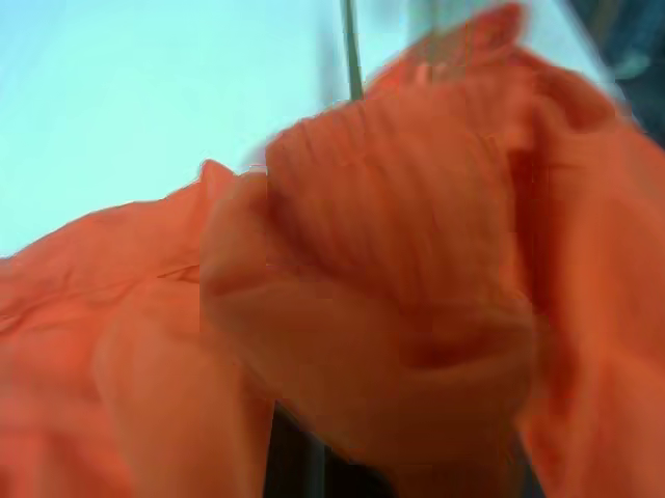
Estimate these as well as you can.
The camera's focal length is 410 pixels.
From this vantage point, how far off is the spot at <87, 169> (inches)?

Around 10.3 in

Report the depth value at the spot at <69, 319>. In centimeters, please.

Around 17.2 cm

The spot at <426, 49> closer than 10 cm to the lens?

No

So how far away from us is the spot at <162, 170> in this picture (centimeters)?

Around 25.1 cm

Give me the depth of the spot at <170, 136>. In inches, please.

Around 10.5 in

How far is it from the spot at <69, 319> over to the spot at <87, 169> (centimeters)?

Around 13.1 cm

